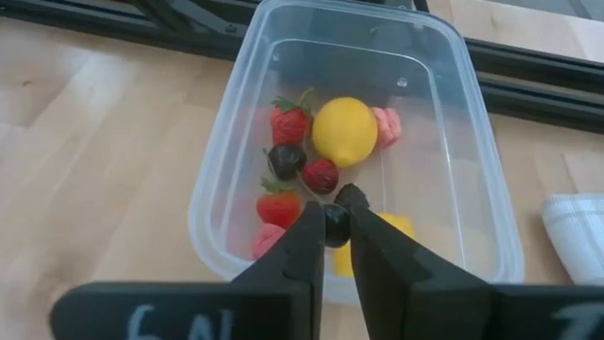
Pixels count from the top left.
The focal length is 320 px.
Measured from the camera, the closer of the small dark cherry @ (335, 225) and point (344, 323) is the small dark cherry @ (335, 225).
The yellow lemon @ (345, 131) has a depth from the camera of 7.8 inches.
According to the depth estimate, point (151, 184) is 8.2 inches from the camera.
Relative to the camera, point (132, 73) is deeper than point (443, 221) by 1.9 inches.
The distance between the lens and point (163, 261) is 7.2 inches.
